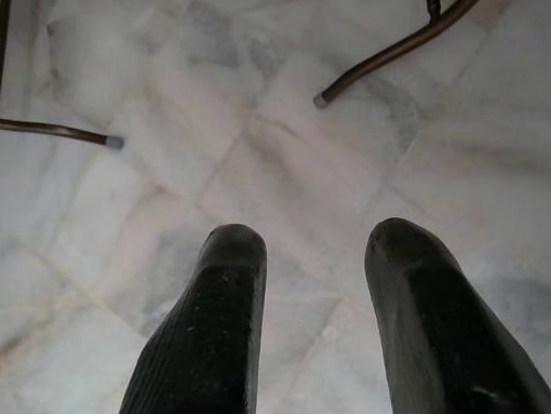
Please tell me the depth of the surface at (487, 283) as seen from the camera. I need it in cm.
Approximately 63.2 centimetres.

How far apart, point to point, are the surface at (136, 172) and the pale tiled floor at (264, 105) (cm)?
Best guess: 28.3 centimetres.

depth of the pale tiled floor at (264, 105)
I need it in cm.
Around 82.0 centimetres.

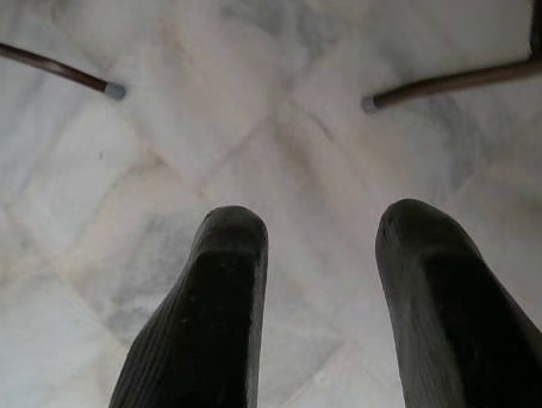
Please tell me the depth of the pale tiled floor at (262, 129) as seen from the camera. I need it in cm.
Approximately 74.4 centimetres.

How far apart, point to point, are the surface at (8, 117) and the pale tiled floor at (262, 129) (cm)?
Best guess: 47.9 centimetres.

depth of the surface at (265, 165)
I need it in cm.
Around 73.1 centimetres.

